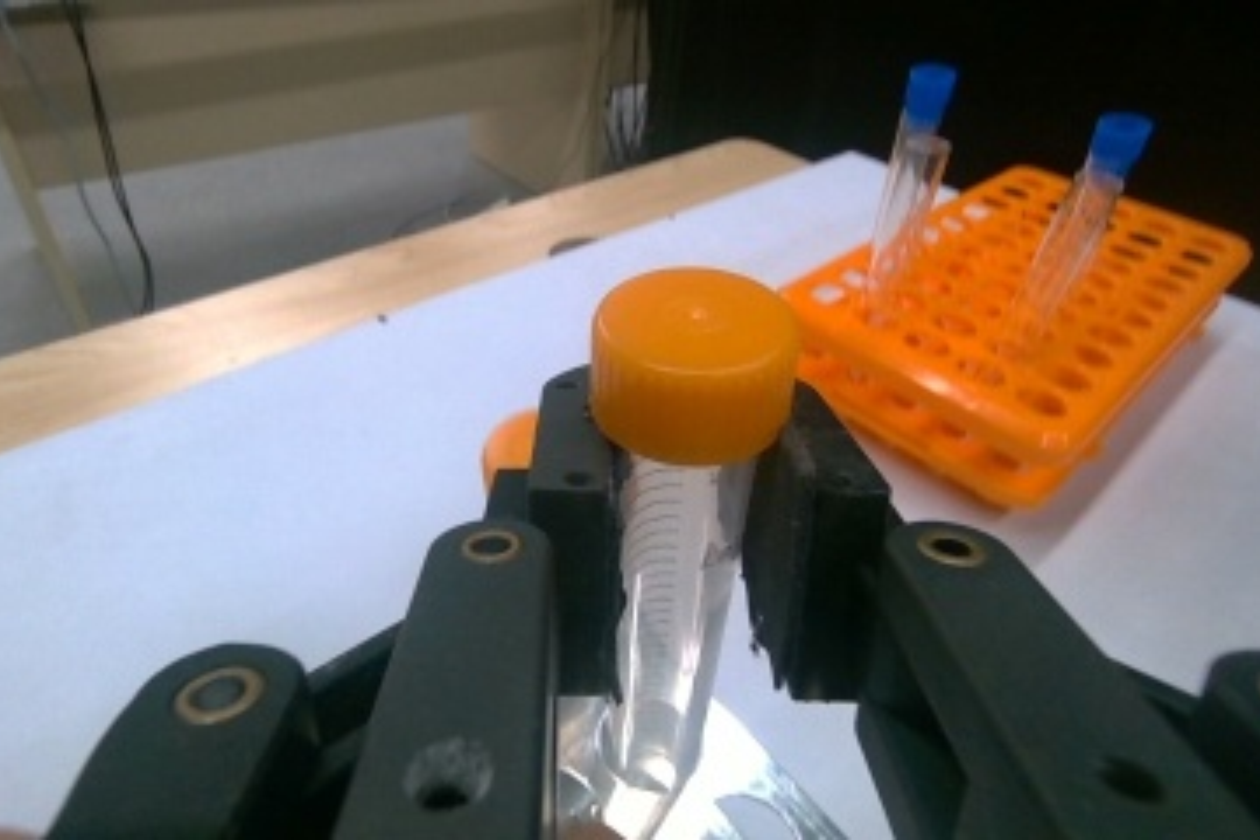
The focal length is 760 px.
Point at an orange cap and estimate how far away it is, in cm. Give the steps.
Location: (694, 362)
Edge pixels: (593, 365), (796, 365)
Size in pixels = 796 − 593 = 203 px
Real size ≈ 2.3 cm
Distance = focal length × real size ÷ size in pixels = 760 × 2.3 ÷ 203 = 8.6 cm
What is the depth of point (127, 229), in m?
1.377
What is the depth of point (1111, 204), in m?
0.254
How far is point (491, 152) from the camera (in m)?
2.050
